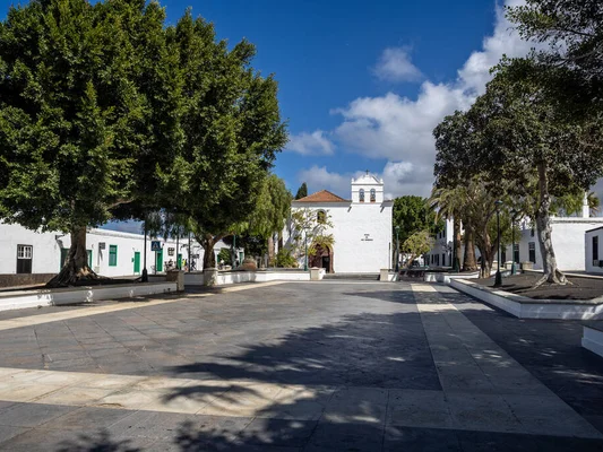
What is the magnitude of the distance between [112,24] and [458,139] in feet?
42.2

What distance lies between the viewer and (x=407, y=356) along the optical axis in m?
7.80

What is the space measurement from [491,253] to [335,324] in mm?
25390

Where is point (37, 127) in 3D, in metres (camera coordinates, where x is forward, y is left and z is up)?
(12.42, 6.93, 2.60)

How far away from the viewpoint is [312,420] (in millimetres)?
4652

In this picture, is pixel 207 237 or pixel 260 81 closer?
pixel 260 81

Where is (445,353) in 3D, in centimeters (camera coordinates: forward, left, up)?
(805, -239, -212)

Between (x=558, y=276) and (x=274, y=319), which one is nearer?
(x=274, y=319)

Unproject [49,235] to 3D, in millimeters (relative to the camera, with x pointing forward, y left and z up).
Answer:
(28765, 15353, -588)

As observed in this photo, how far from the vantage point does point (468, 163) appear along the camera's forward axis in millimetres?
18573

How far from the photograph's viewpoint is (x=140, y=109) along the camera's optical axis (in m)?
13.6

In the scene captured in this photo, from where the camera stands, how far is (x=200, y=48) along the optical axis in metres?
16.2

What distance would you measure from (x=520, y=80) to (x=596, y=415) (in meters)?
7.06

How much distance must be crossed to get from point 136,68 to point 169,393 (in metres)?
11.6

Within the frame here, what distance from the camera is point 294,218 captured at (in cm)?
4934

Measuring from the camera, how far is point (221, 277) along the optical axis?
28435 millimetres

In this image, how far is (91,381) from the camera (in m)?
6.04

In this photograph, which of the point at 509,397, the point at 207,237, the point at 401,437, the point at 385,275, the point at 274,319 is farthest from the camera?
the point at 385,275

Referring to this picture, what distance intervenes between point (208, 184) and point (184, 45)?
16.0 ft

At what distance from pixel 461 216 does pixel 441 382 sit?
27258mm

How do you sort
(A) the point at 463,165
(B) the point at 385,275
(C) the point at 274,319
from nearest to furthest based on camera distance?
(C) the point at 274,319, (A) the point at 463,165, (B) the point at 385,275

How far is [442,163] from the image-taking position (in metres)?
20.0

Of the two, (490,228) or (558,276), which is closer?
(558,276)
